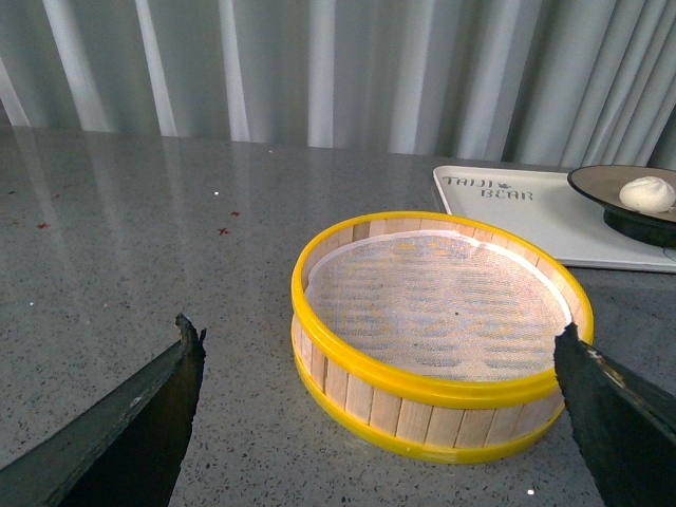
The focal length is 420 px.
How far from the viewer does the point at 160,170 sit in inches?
25.55

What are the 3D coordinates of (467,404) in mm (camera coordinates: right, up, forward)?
(72, -80, 232)

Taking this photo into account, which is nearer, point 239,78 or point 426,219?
point 426,219

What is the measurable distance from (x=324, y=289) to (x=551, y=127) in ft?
1.90

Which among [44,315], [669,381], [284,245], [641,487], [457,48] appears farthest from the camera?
[457,48]

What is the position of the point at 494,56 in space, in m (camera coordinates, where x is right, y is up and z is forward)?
(0.247, 0.319, 0.657)

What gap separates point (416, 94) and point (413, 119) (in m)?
0.04

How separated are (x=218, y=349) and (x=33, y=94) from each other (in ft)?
2.48

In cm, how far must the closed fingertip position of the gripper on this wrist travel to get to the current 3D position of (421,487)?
19.2

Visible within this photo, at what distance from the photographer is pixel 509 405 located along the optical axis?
23.5cm

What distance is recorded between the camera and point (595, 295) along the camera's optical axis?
42.3 cm

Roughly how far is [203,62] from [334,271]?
560mm

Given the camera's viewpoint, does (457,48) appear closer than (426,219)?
No

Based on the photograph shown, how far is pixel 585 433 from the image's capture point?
3.45 inches

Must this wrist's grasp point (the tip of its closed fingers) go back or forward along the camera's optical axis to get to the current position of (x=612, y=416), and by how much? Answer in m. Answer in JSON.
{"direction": "back", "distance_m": 0.021}

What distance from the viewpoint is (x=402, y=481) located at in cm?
25.3

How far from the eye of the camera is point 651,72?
64.5 cm

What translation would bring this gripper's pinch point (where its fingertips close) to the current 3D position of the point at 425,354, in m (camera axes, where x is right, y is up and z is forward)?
(0.054, -0.047, 0.202)

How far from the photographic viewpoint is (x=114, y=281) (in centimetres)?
40.6

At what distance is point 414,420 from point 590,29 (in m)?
0.65

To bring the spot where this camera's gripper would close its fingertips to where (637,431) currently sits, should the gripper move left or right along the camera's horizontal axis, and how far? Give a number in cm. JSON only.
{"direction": "right", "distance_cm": 4.5}

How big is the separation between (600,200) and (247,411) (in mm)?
475

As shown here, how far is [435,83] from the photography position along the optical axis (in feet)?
2.28

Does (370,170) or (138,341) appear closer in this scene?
(138,341)

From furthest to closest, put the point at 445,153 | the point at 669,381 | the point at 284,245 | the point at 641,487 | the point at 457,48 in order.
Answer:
1. the point at 445,153
2. the point at 457,48
3. the point at 284,245
4. the point at 669,381
5. the point at 641,487

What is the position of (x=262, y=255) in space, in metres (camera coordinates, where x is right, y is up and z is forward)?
(-0.081, 0.005, 0.455)

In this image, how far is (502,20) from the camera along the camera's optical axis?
62.8cm
